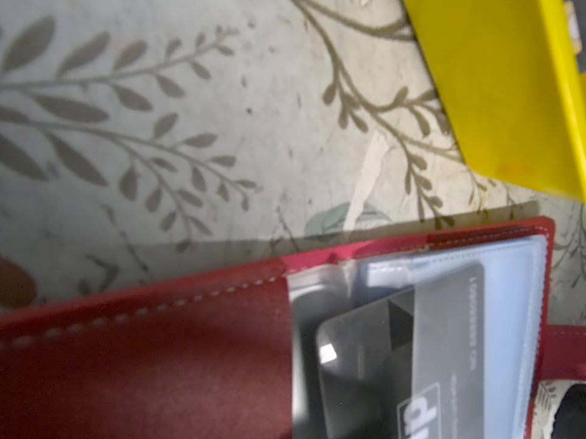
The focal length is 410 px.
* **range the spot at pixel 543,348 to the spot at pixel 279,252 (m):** 0.105
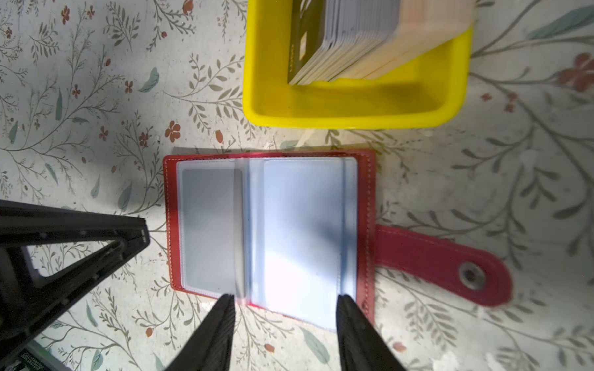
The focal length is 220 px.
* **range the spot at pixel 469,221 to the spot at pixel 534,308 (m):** 0.046
